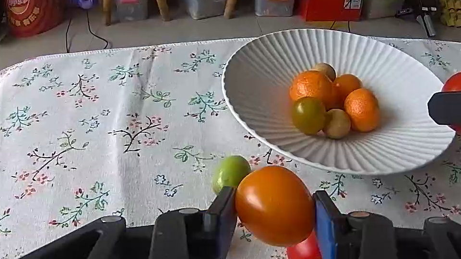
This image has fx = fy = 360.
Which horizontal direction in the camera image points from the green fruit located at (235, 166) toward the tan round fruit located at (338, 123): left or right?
right
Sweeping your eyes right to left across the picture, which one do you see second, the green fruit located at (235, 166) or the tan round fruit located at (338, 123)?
the green fruit
